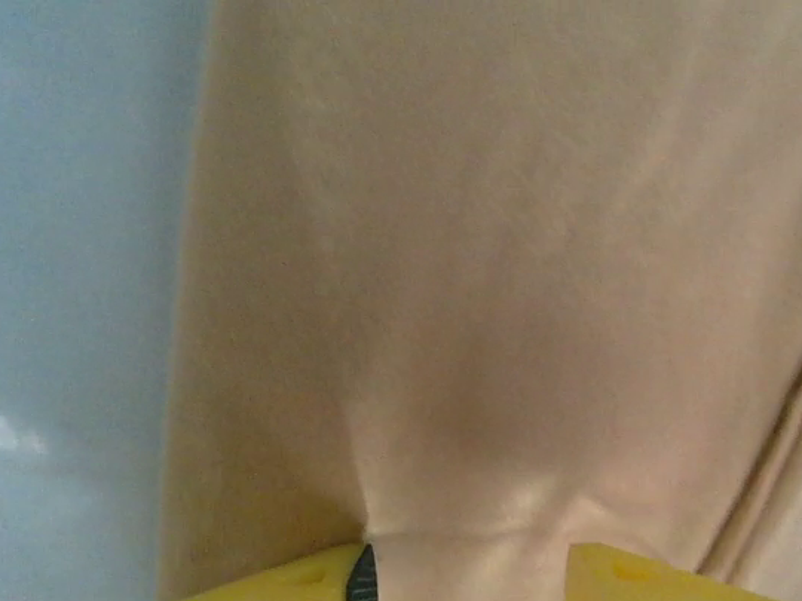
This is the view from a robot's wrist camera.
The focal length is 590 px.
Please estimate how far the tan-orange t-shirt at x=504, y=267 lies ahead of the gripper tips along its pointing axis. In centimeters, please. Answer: Around 0.9 centimeters
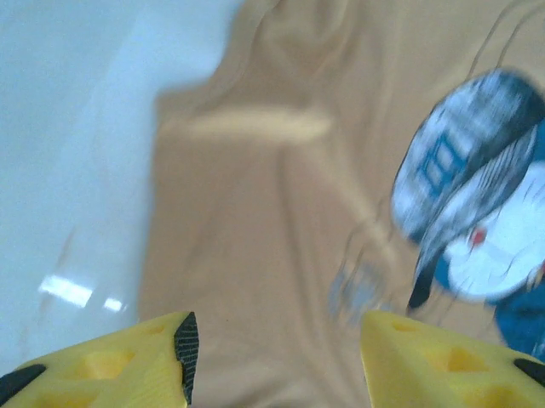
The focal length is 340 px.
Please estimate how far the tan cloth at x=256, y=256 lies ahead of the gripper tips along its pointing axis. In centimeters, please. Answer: Around 9.7 centimeters
